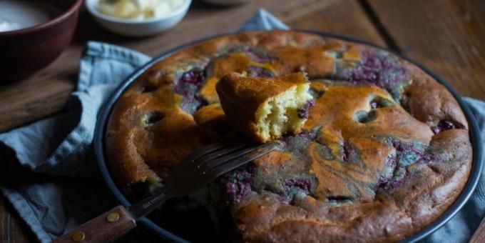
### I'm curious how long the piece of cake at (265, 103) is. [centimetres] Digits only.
5.6

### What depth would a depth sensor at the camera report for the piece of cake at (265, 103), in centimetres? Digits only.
55.2

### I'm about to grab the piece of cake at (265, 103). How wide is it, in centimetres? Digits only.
4.0

